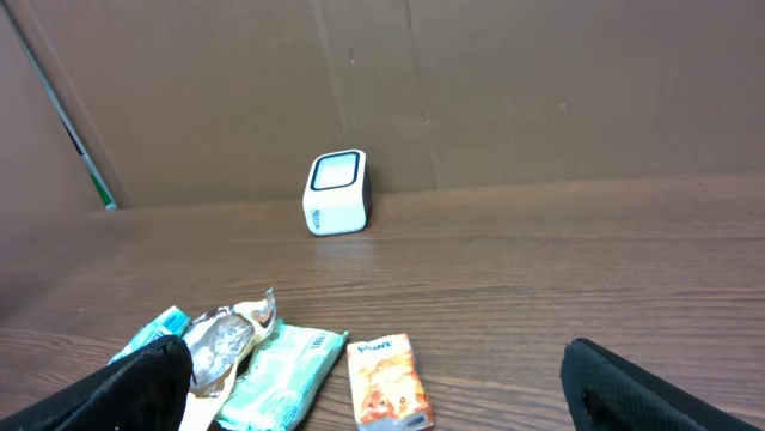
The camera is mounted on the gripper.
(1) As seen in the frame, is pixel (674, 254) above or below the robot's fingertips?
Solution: Pixel (674, 254) appears above the robot's fingertips in the frame.
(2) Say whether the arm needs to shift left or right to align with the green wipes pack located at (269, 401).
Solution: Confirmed: left.
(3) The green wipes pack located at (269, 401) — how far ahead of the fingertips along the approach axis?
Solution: The green wipes pack located at (269, 401) is 12.9 cm ahead.
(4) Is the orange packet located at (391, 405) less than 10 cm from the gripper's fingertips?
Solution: No.
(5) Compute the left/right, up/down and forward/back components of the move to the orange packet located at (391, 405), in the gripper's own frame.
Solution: Measured from the fingertips in gripper coordinates, the orange packet located at (391, 405) lies 0.8 cm right, 15.5 cm down and 11.3 cm forward.
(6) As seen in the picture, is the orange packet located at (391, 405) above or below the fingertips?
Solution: The orange packet located at (391, 405) appears below the fingertips in the picture.
